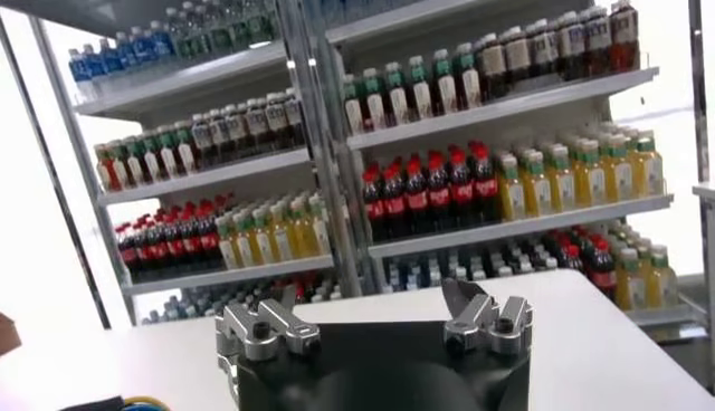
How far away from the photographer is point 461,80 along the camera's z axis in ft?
3.700

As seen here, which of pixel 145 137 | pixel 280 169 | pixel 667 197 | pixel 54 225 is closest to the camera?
pixel 667 197

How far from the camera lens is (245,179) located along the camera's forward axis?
158.4 cm

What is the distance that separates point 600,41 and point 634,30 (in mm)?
82

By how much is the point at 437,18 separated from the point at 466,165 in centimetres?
47.4

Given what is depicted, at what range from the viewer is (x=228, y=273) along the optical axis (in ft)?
4.293

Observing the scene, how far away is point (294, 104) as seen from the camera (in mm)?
1210

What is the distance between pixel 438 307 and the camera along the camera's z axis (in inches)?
22.90

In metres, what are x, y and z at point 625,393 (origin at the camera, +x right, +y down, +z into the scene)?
(0.251, 0.175, 0.349)

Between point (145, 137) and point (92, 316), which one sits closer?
point (145, 137)

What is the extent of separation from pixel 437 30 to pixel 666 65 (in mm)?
798

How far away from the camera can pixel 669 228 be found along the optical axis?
137.2cm

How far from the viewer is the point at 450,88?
112.0 cm

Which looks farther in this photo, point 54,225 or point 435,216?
point 54,225

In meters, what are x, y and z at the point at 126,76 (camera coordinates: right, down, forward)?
(-0.868, -0.493, 1.358)

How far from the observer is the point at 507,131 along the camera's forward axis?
1.392 meters

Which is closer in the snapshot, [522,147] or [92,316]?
[522,147]

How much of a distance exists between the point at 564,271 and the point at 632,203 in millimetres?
632

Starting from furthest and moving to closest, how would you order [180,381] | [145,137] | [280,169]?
[280,169]
[145,137]
[180,381]

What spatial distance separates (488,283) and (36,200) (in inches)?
106.89

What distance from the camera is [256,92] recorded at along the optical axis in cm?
150.8

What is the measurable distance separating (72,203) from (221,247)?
1.518 meters

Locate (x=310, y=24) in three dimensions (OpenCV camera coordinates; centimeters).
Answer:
(-15.0, -54.2, 107.6)
